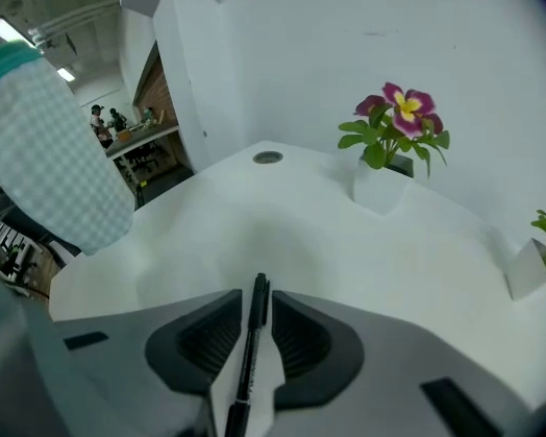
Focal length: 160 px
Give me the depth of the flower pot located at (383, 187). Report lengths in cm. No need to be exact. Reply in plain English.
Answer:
The flower pot located at (383, 187) has a depth from the camera of 17 cm.
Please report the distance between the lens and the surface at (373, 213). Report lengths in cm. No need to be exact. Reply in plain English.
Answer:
Measured from the camera, the surface at (373, 213) is 20 cm away.
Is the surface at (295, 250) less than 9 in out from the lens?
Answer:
yes
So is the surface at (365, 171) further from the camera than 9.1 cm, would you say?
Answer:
yes
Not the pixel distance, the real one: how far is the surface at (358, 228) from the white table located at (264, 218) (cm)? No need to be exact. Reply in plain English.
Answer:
The Euclidean distance from the surface at (358, 228) to the white table located at (264, 218) measures 12 cm.
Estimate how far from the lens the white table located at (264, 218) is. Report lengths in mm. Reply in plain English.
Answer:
The distance from the camera to the white table located at (264, 218) is 207 mm.
